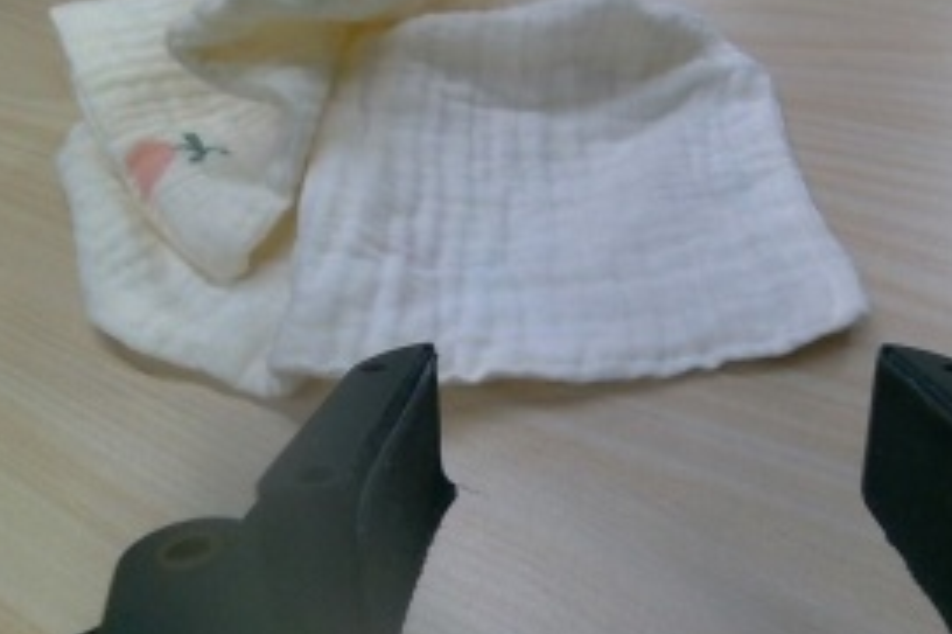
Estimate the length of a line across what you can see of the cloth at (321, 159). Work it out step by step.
True span ≈ 21.1 cm
Opposite edges: (60, 171), (784, 140)
Span in pixels = √((784 - 60)² + (171 - 140)²) = 725 px
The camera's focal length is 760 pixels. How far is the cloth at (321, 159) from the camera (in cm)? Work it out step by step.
Distance from the camera = focal length · true span / span in pixels = 760 · 21.1 / 725 = 22.1 cm
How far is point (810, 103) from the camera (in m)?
0.23
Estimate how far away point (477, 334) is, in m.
0.18
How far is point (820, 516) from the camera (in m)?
0.14
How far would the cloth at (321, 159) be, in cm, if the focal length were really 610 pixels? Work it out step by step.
Distance from the camera = focal length · true span / span in pixels = 610 · 21.1 / 725 = 17.8 cm
